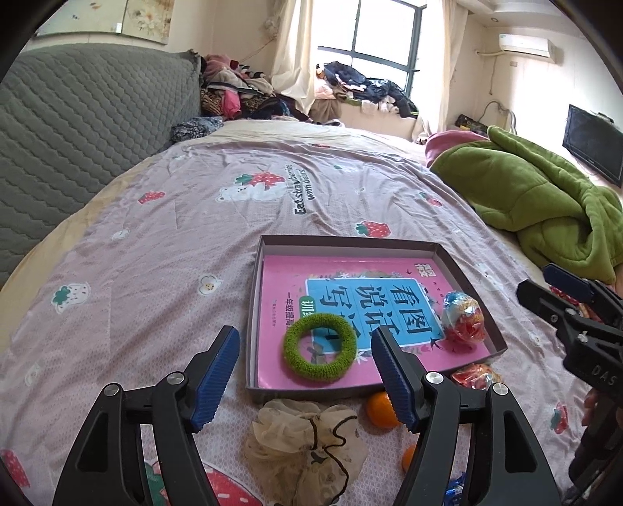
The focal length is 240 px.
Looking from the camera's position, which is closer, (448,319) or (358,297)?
(448,319)

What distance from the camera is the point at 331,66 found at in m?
2.159

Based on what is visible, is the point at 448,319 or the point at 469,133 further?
the point at 469,133

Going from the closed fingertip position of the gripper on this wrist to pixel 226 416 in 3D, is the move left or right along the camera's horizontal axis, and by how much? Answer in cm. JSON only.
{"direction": "left", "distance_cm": 7.2}

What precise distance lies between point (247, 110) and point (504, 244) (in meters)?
1.775

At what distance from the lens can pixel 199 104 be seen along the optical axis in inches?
48.30

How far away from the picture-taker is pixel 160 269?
29.5 centimetres

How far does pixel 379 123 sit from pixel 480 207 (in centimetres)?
238.9

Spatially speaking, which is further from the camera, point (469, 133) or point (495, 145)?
point (469, 133)

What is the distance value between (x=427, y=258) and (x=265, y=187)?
1.202 ft

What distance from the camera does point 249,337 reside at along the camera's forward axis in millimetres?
218

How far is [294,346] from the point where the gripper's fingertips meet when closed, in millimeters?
99

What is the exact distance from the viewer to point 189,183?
50.6cm

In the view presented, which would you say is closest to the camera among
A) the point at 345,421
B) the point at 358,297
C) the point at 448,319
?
the point at 345,421

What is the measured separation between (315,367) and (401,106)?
303.1 centimetres

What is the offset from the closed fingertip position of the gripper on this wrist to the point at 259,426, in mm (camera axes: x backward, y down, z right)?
(-7, 74, -33)

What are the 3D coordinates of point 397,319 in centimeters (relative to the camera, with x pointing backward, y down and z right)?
(-27.7, 6.4, 11.1)

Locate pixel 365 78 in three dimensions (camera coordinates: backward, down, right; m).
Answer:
(-2.250, -2.357, 0.722)

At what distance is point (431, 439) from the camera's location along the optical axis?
4.8cm

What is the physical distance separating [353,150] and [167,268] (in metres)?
0.848

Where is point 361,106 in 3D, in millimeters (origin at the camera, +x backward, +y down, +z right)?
(-2249, -1824, 615)

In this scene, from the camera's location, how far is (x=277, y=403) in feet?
0.543

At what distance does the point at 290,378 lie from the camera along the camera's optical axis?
0.209 m

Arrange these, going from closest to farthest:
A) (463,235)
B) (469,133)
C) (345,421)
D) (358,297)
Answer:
1. (345,421)
2. (358,297)
3. (463,235)
4. (469,133)

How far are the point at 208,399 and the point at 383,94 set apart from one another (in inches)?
121.34

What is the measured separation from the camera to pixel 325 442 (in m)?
0.129

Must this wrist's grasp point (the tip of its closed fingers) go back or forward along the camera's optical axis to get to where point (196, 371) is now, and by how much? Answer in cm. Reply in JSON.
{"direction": "back", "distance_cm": 5.2}
